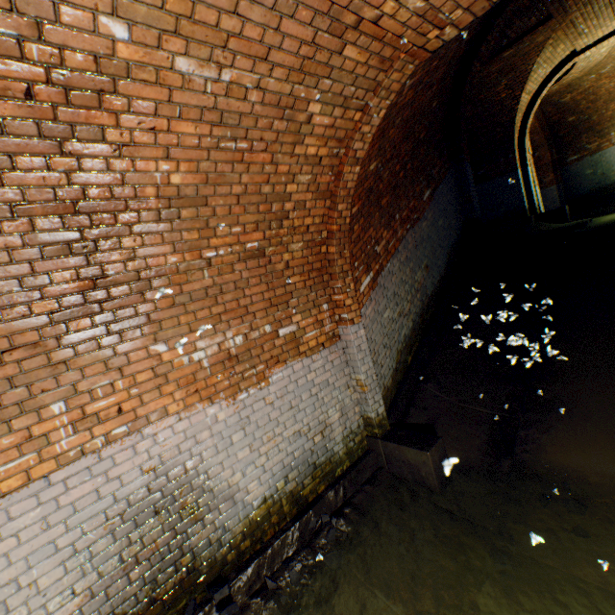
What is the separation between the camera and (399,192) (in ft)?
17.6

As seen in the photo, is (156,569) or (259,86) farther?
(156,569)

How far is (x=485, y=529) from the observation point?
325 cm

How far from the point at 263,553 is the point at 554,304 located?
5.54 m

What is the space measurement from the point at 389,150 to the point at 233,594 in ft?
18.8

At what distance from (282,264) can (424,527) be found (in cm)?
334

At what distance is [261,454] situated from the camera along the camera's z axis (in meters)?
3.27

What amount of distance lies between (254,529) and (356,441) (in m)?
1.66

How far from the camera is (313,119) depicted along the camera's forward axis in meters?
2.79

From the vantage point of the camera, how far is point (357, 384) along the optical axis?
13.6 ft

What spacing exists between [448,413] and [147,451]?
3878mm

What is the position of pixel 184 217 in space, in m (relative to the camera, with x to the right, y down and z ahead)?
(-1.03, -0.75, 2.57)

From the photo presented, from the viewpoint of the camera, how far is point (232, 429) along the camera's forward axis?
122 inches

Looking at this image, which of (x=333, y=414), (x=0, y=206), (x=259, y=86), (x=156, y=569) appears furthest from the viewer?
(x=333, y=414)

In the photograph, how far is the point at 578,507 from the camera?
9.88 feet

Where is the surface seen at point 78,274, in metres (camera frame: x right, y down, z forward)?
(-1.66, -0.24, 2.22)

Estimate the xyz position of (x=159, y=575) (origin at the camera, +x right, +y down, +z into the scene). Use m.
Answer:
(-1.23, 2.23, 2.57)

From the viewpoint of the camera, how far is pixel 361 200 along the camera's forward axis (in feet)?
14.5

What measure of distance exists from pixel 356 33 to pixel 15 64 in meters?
2.13

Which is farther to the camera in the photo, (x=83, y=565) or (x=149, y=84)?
(x=83, y=565)

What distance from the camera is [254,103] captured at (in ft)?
7.68

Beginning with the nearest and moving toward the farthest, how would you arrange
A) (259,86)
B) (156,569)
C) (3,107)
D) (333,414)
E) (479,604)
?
(3,107)
(259,86)
(156,569)
(479,604)
(333,414)
